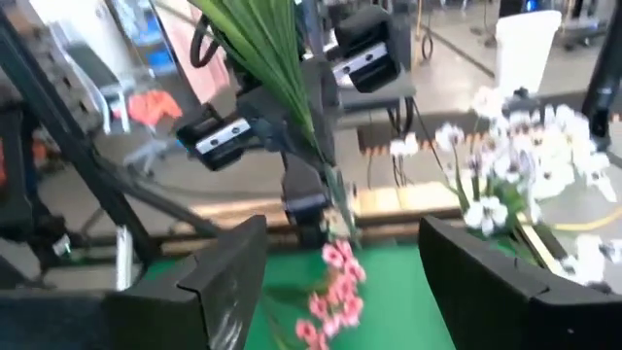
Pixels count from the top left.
In camera coordinates, point (507, 25) has a depth of 9 feet.
In camera coordinates, point (136, 267) has a depth of 2 feet.
In camera coordinates, point (498, 83) has a depth of 10 feet.
In camera coordinates, point (456, 32) has a depth of 15 feet.
In camera coordinates, point (487, 102) has a depth of 1 foot.
In camera coordinates, point (193, 186) has a depth of 8 feet.
